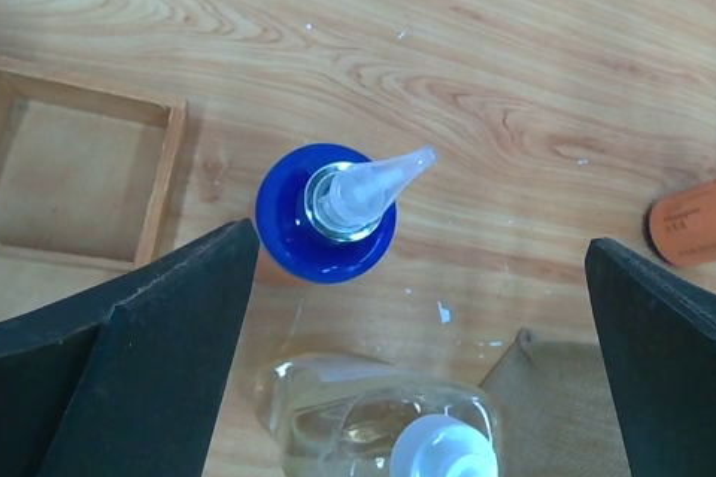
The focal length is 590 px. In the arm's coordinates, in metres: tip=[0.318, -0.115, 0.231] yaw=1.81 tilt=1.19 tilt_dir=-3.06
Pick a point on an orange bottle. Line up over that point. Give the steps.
Orange bottle: pixel (706, 222)
Where the gripper would land: (342, 275)
Gap right in the picture ≈ 0.263 m
Gap up in the picture ≈ 0.059 m
Picture right, in the arm's axes = (cos(yaw), sin(yaw)) = (cos(1.81), sin(1.81)) = (-0.237, 0.972)
Picture up, in the arm's axes = (-sin(yaw), cos(yaw)) = (-0.972, -0.237)
Move = gap right × picture right + gap up × picture up = 0.263 × (-0.237, 0.972) + 0.059 × (-0.972, -0.237) = (-0.120, 0.242) m
Target = tip + move = (0.318, -0.115) + (-0.120, 0.242) = (0.198, 0.127) m
Distance to move = √((-0.120)² + 0.242²) = 0.270 m
Lined up to begin with (within 0.02 m)? 0.270 ≥ 0.02, so no
